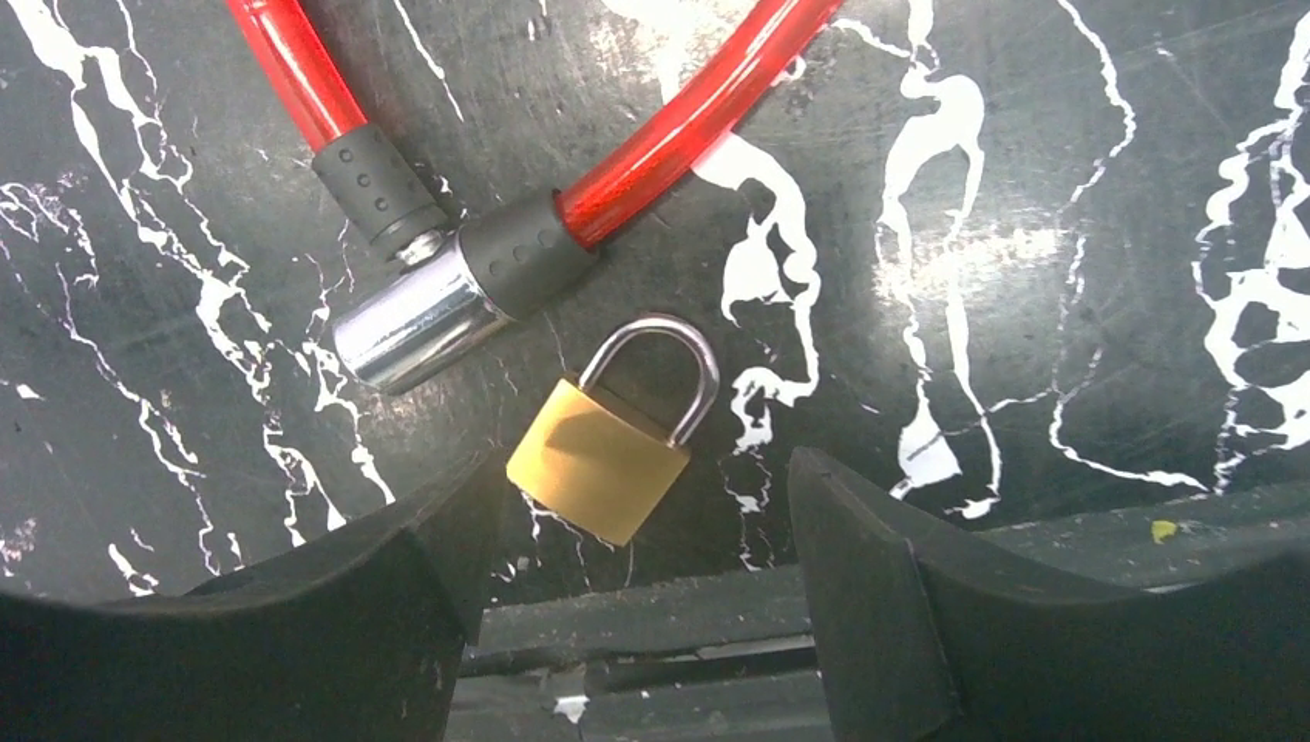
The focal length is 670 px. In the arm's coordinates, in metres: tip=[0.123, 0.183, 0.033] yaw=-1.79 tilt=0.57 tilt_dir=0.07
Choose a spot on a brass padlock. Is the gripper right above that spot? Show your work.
Brass padlock: at (598, 462)
Going straight down, the gripper lands at: (630, 437)
Error right in the image ~ -0.008 m
Error up in the image ~ -0.007 m
Image right, in the arm's axes = (cos(yaw), sin(yaw)) = (cos(-1.79), sin(-1.79)) = (-0.217, -0.976)
Image up, in the arm's axes = (-sin(yaw), cos(yaw)) = (0.976, -0.217)
Move = error right * image right + error up * image up = -0.008 * (-0.217, -0.976) + (-0.007) * (0.976, -0.217) = (-0.005, 0.009) m
New position = tip + move = (0.123, 0.183) + (-0.005, 0.009) = (0.118, 0.192) m
Length of the move = sqrt((-0.005)**2 + 0.009**2) = 0.010 m
Lined up (within 0.02 m)? 0.010 < 0.02, so yes
